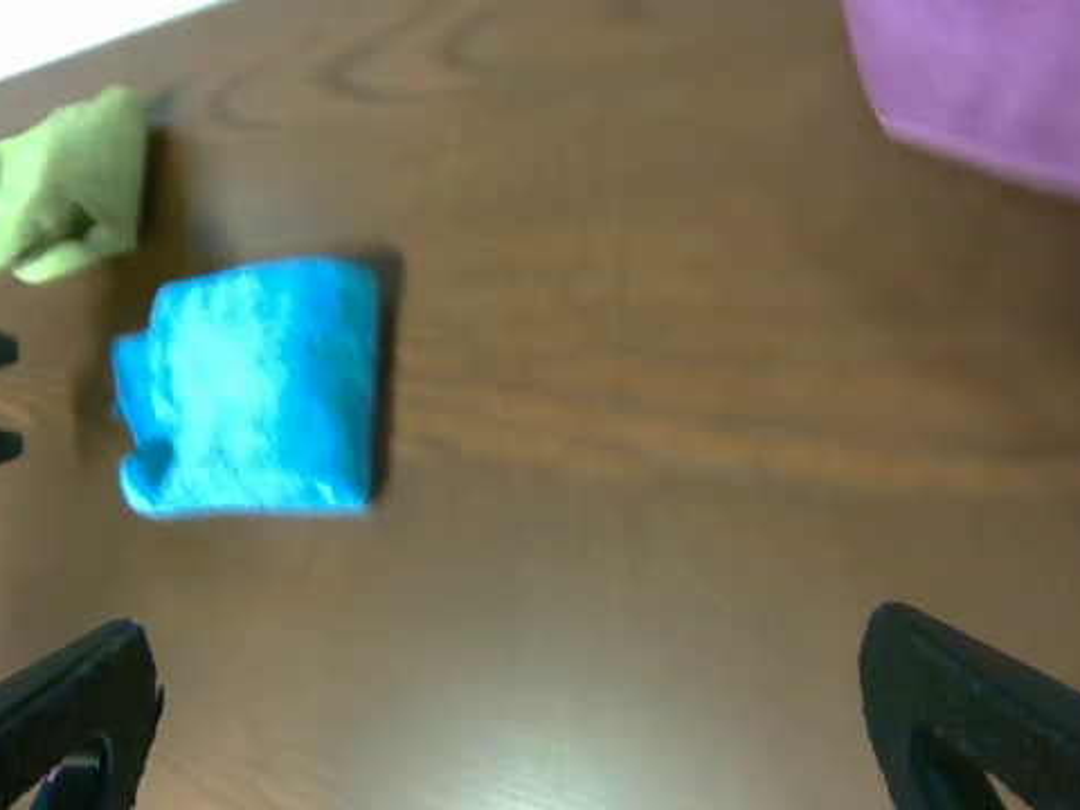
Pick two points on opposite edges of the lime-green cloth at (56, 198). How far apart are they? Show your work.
Physical span ≈ 12.7 cm
Opposite edges: (49, 279), (65, 107)
Apparent span = √((65 - 49)² + (279 - 107)²) = 173 px
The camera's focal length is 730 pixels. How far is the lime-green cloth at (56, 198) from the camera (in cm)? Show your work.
Distance = focal length · physical span / apparent span = 730 · 12.7 / 173 = 53.6 cm
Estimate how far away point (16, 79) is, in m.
0.711
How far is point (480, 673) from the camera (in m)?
0.305
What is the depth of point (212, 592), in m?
0.389
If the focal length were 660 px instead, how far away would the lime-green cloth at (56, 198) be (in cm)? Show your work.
Distance = focal length · physical span / apparent span = 660 · 12.7 / 173 = 48.5 cm
